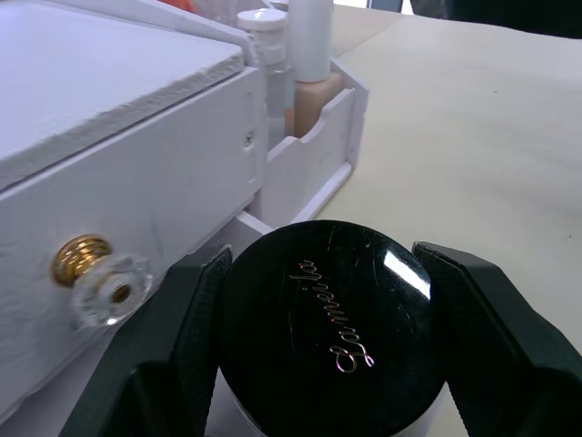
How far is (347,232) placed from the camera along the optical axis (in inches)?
3.37

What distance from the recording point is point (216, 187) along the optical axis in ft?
0.377

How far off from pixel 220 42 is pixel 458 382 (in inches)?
4.51

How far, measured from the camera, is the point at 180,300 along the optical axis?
0.221 ft

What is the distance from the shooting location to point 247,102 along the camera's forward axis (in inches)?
4.56

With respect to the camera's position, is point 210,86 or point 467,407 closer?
point 467,407

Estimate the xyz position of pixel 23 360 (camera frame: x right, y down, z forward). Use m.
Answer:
(-0.059, 0.031, 0.077)

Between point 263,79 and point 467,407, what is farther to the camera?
point 263,79

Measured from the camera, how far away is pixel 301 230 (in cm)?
8.7

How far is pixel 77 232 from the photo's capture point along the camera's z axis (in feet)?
0.257

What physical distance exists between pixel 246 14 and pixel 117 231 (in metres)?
0.119

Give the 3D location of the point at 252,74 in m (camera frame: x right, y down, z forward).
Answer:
(-0.012, -0.046, 0.114)

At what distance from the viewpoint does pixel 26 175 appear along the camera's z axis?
0.072m

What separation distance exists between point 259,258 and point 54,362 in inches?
2.18

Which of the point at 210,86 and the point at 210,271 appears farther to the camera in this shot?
the point at 210,86

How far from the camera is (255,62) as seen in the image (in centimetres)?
11.5

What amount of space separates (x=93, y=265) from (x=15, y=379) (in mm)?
30

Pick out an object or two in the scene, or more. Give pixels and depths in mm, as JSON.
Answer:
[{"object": "black compact", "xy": [332, 333], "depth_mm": 71}]
